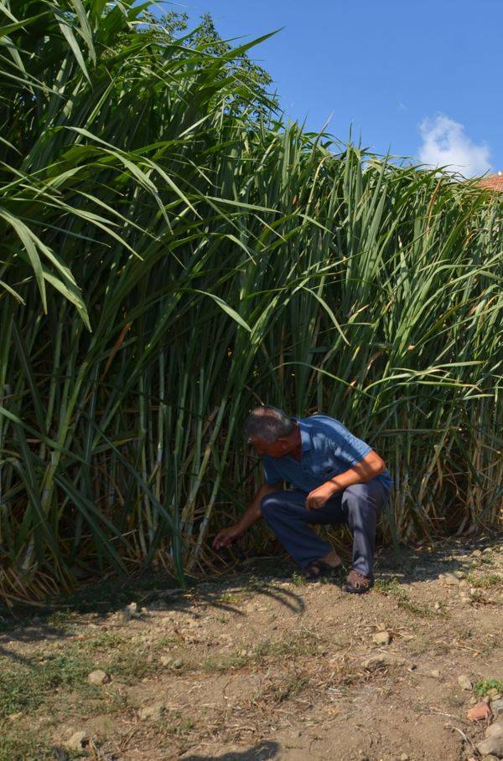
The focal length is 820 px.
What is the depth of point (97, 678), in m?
2.287
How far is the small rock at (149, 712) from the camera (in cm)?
213.3
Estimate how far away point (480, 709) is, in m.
2.205
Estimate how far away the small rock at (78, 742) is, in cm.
198.3
